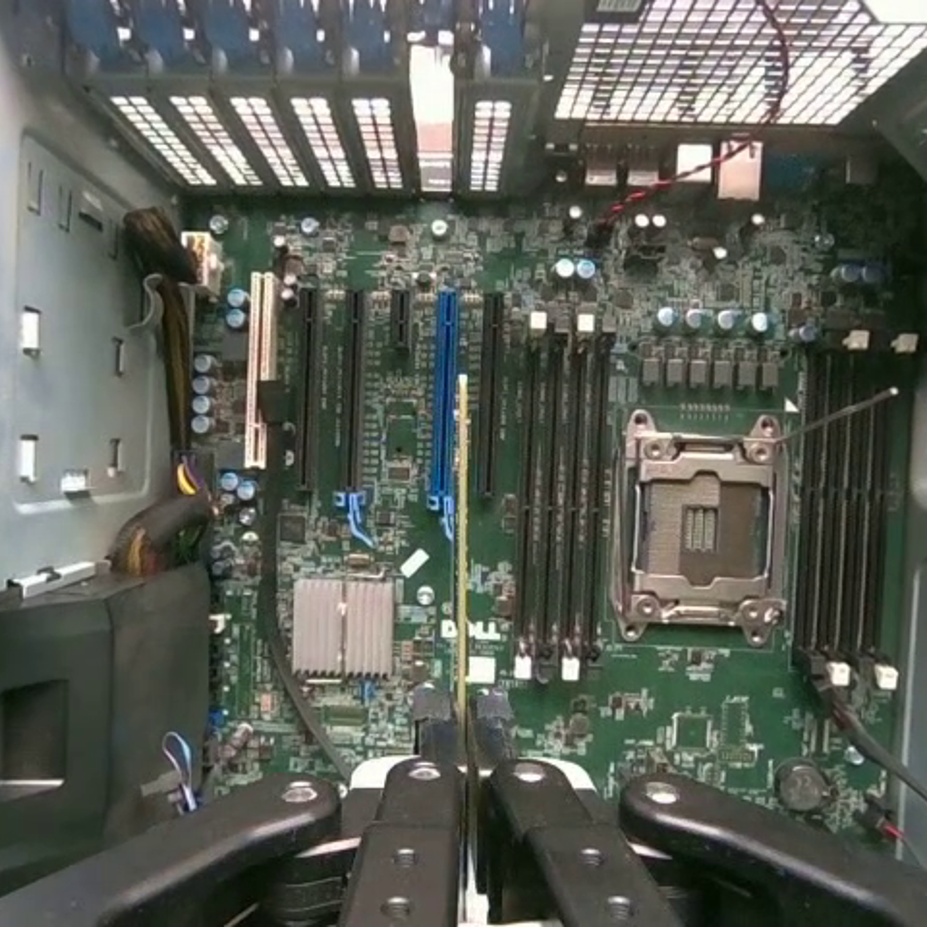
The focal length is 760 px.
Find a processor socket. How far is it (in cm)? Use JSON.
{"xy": [702, 512], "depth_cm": 33.6}
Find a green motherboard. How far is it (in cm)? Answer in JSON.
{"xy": [702, 319], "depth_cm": 33.6}
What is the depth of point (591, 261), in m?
0.34
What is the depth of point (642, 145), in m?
0.32
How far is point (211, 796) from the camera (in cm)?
34.4
